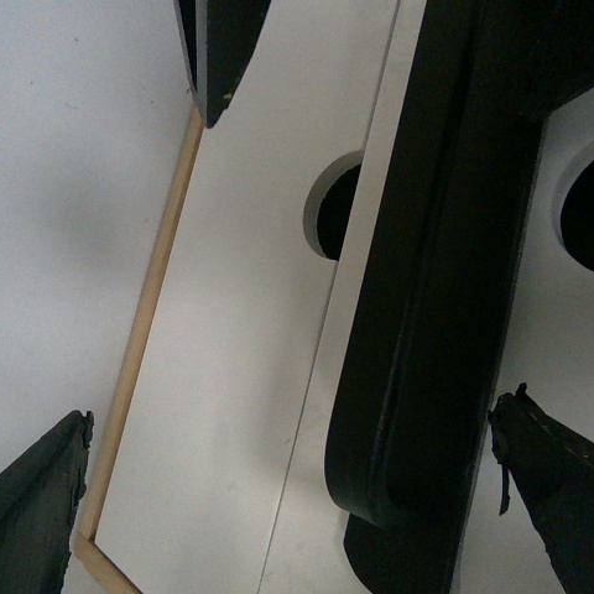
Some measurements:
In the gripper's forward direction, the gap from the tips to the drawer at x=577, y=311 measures 2 centimetres.
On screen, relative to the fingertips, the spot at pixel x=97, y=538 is lower.
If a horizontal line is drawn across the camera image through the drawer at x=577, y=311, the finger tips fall below it.
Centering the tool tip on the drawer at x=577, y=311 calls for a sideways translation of 7 centimetres right.
